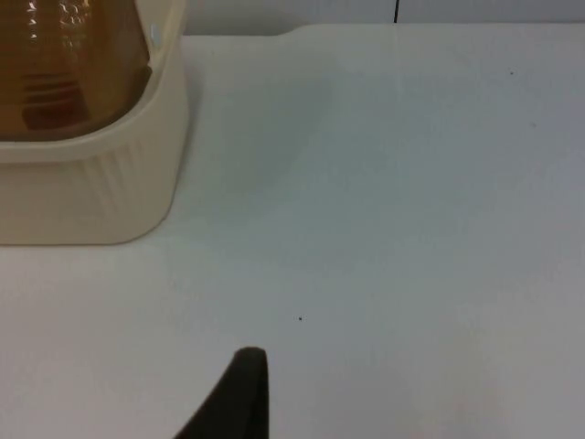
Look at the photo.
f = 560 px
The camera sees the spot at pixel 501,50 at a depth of 68.9cm.
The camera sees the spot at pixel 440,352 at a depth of 41.2cm.
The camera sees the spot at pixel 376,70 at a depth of 66.8cm.
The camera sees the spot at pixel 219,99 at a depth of 63.8cm.
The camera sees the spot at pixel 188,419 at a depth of 38.3cm.
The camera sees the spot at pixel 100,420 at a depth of 38.4cm.
